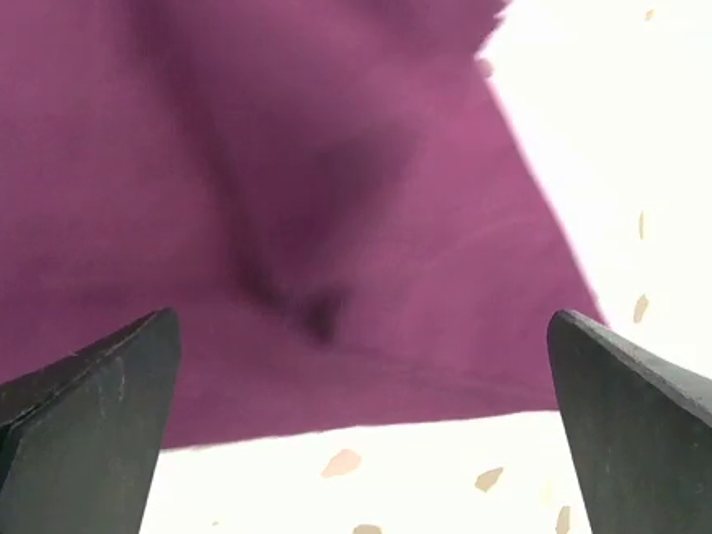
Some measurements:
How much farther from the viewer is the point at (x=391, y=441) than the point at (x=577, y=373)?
12.9 centimeters

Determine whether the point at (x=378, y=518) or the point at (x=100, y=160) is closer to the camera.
the point at (x=100, y=160)

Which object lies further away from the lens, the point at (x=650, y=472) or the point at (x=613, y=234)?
the point at (x=613, y=234)

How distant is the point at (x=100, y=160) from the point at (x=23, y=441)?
11.0 centimeters

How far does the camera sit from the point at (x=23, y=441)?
8.3 centimeters

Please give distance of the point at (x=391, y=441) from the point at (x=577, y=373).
14.1 centimeters

